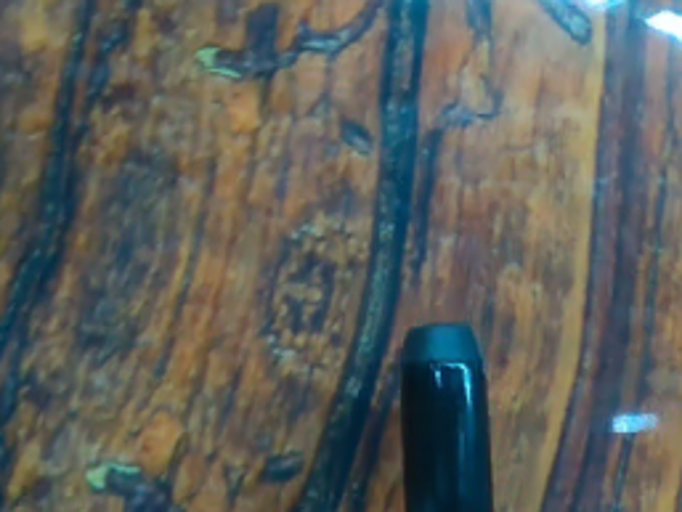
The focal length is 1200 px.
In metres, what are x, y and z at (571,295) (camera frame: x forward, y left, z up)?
(0.316, -0.061, -0.011)

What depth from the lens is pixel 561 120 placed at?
12.69 inches

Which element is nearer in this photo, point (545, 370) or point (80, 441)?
point (80, 441)

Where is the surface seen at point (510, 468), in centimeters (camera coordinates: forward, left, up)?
(30.6, -4.4, -5.4)

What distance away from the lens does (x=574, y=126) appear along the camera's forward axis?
0.32 metres

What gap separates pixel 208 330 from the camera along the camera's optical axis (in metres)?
0.30

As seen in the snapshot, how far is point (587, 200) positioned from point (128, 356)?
0.413 feet

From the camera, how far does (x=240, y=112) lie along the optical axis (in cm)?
30.7

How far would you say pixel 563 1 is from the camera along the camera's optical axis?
0.33 meters

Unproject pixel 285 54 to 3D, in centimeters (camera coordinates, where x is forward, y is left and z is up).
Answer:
(31.1, 1.4, 5.2)

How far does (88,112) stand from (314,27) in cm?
6.1

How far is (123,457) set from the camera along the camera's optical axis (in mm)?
291

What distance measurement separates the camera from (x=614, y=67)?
1.073ft

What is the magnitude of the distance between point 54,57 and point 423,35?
93mm

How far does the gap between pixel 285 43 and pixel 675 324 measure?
0.422 ft

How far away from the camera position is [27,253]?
0.29 m

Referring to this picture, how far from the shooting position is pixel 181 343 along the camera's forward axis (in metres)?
0.30

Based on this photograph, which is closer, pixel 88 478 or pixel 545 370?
pixel 88 478

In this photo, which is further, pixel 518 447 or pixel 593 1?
pixel 593 1

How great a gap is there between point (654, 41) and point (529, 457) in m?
0.12
